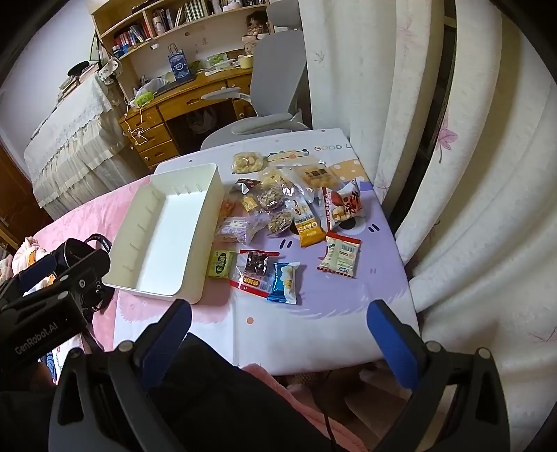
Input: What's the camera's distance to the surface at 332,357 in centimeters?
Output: 31.1
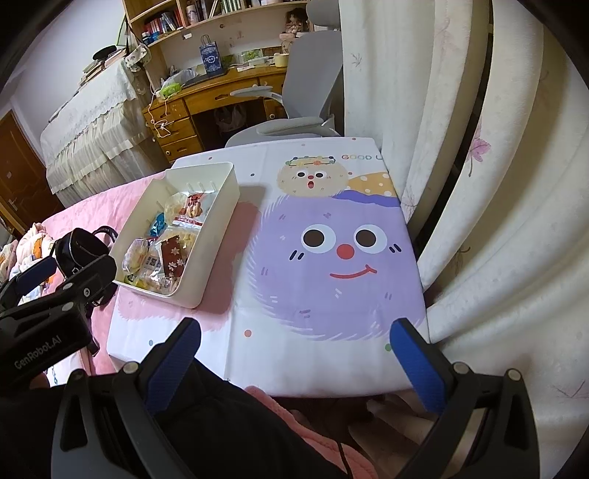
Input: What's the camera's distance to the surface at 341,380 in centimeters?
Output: 30.0
